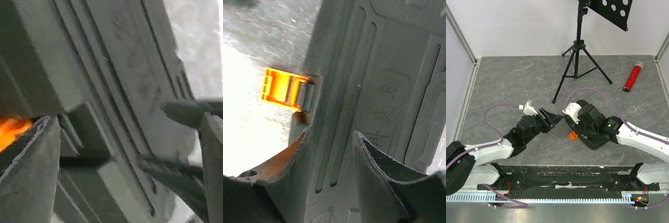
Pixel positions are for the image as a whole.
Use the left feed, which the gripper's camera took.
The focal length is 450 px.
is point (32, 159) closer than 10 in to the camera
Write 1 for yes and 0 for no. 1
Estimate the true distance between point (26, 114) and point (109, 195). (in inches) 2.7 in
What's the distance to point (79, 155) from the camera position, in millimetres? 255 mm
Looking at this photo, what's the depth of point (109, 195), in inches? 10.2 in
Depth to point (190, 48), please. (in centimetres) 56.1 cm
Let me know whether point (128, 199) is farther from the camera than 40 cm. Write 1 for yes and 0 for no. 0
